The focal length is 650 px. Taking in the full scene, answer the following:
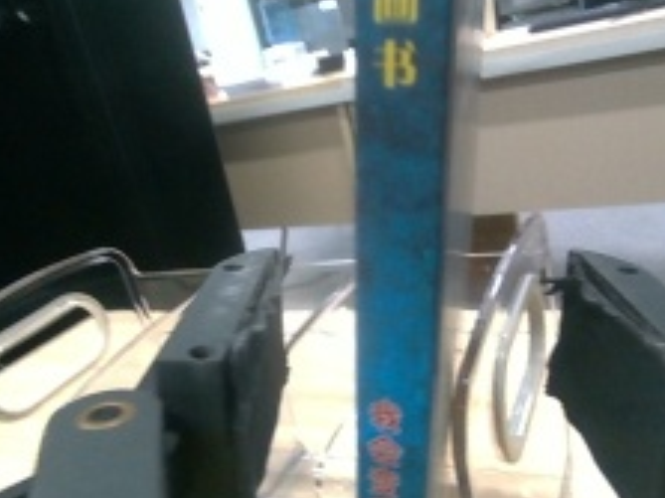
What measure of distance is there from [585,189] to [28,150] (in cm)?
129.0

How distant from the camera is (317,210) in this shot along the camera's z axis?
188.9 centimetres

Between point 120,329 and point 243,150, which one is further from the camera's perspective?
point 243,150

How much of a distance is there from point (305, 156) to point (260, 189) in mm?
200

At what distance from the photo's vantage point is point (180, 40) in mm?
1447

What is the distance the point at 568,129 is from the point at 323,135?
0.649 metres

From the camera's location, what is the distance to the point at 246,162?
194.9 cm

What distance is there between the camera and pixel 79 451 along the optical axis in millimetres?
62

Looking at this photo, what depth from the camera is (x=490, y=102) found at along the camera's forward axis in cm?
153.2

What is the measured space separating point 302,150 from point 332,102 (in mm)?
173

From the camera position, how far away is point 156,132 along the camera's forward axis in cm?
155.7

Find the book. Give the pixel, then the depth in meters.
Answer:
[407,266], 0.052 meters

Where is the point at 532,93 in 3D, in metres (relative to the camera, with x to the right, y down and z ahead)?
(0.463, -0.359, 1.480)

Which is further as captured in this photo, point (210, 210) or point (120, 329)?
point (210, 210)

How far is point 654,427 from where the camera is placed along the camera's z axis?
75 mm

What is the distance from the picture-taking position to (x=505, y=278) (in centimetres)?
19.7

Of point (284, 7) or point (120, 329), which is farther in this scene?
point (284, 7)

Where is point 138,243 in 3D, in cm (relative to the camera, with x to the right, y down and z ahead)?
(-48.2, -1.5, 164.5)
